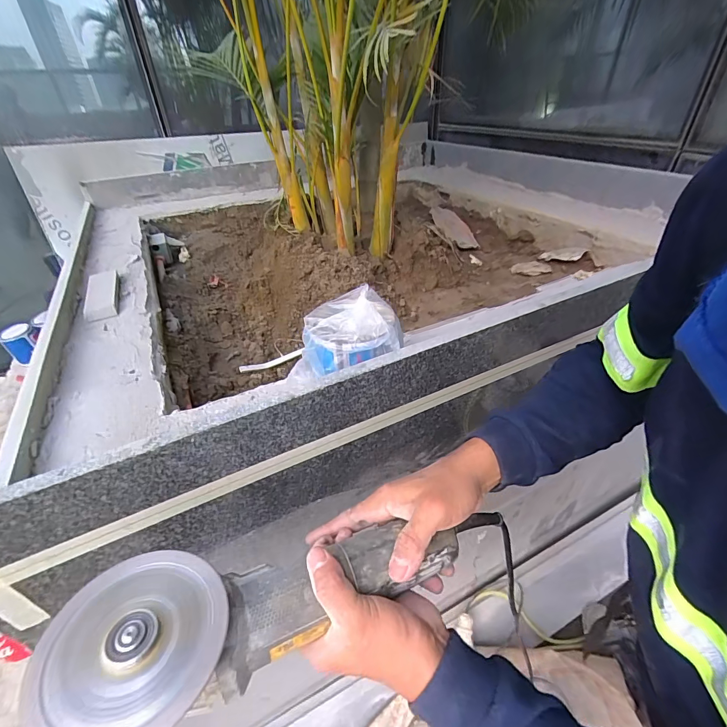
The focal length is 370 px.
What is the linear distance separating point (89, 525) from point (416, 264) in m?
0.98

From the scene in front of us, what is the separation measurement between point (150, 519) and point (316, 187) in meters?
0.92

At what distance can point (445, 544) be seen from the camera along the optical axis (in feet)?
1.01

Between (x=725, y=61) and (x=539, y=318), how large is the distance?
4.327 feet

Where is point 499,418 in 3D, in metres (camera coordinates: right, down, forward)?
(0.135, 0.055, 0.370)

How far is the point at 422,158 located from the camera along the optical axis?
2037 mm

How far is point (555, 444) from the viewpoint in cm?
35.6

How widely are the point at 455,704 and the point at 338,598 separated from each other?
0.317ft

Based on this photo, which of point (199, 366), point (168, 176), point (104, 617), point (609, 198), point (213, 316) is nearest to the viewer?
point (104, 617)

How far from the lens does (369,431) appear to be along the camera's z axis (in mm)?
440

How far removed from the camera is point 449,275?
1139 millimetres

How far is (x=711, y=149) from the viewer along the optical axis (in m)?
1.21

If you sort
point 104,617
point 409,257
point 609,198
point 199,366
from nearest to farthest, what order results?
point 104,617 < point 199,366 < point 409,257 < point 609,198

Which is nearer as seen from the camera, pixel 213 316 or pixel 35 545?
pixel 35 545

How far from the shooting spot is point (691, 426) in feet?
0.80

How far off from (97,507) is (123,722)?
0.17 m

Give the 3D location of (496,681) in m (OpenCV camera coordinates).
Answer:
(0.091, 0.219, 0.256)

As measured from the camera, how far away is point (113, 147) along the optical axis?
169.3 cm

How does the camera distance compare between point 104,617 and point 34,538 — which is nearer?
point 104,617

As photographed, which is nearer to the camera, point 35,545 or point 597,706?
point 35,545

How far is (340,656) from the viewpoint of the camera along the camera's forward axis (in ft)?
0.86

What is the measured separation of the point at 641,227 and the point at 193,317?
129.7cm

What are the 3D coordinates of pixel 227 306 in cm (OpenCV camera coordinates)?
(-39.5, -16.6, 108.0)
